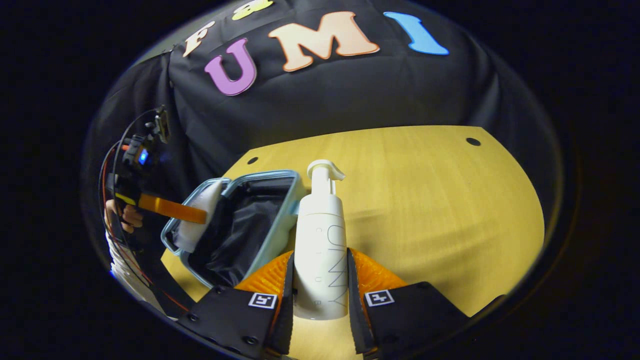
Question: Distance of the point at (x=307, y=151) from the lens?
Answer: 595 mm

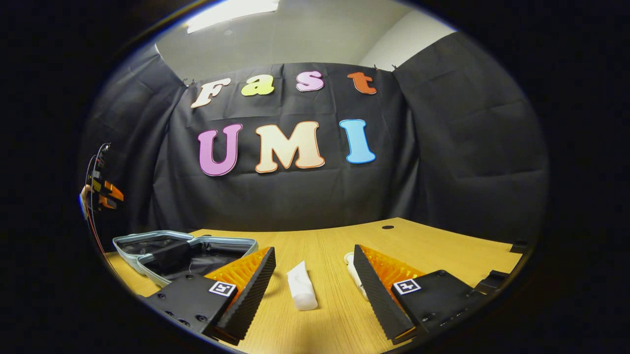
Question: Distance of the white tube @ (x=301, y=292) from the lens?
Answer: 212 mm

